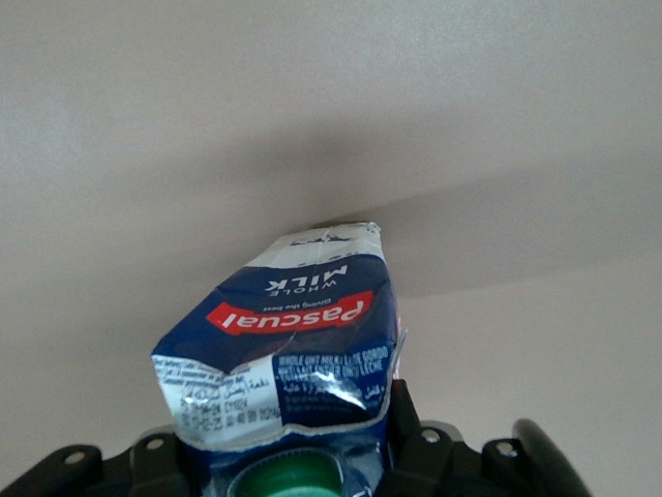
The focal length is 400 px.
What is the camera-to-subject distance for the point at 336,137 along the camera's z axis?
11.31 inches

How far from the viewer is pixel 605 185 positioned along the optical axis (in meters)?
0.283

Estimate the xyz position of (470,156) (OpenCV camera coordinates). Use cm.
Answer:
(9.7, -6.6, 28.4)

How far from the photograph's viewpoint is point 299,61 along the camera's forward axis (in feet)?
0.888

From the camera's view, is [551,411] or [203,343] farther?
[551,411]

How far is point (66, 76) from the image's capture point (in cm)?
28.8

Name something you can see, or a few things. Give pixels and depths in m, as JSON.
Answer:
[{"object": "milk", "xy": [295, 331], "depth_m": 0.119}]

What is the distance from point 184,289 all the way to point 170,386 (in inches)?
9.98

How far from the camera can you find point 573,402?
1.161ft

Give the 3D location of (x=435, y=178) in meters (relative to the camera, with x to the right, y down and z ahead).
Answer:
(0.075, -0.052, 0.292)

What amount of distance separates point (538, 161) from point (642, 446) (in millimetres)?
293

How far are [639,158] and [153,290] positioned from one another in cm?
38.9

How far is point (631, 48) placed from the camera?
0.251 metres

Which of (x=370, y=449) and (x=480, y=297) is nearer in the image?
(x=370, y=449)

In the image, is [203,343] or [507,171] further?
[507,171]

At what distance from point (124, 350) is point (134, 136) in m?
0.202

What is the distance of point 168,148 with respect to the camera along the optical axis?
30.1cm

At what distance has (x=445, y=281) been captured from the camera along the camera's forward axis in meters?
0.321
